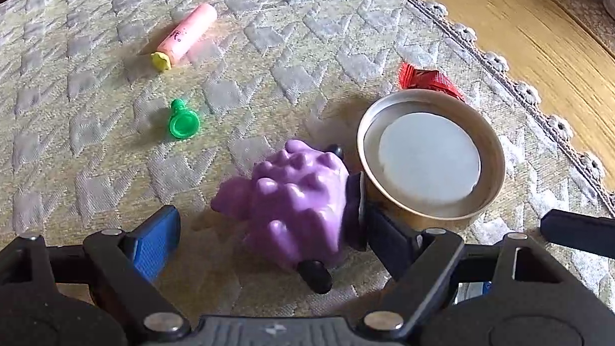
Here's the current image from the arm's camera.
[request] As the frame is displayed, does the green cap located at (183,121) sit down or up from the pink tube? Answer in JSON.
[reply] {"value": "down"}
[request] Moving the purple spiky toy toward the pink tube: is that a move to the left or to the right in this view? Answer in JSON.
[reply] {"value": "left"}
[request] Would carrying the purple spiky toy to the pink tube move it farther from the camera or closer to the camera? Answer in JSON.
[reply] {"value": "farther"}
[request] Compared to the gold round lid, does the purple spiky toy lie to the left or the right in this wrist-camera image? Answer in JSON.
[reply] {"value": "left"}
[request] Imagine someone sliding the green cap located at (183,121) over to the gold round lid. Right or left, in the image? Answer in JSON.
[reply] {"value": "right"}
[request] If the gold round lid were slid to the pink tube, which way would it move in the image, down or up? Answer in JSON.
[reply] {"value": "up"}
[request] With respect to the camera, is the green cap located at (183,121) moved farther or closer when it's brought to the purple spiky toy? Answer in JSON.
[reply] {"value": "closer"}
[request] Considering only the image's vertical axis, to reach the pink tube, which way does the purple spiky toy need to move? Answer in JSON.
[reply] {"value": "up"}
